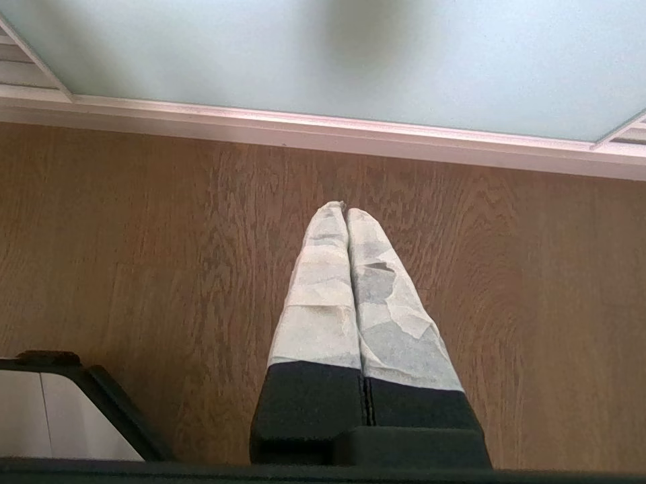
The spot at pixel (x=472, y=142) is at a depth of 683mm.
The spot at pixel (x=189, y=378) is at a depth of 639mm.
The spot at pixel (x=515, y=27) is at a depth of 450mm.
